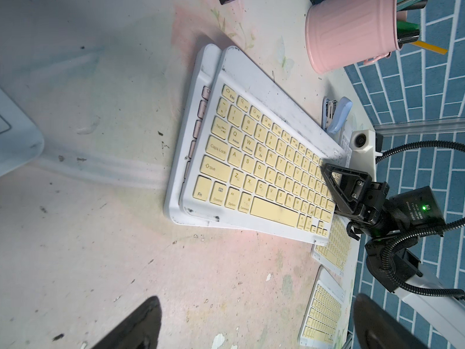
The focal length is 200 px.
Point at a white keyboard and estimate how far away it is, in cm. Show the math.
Location: (254, 185)
Opposite edges: (248, 228), (277, 86)
Size in pixels = √((277 - 248)² + (228 - 86)²) = 145 px
Physical size ≈ 15.7 cm
Depth = focal length · physical size / size in pixels = 200 · 15.7 / 145 = 21.7 cm
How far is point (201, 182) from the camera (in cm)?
16.9
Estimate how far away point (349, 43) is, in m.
0.28
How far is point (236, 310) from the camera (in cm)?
24.1
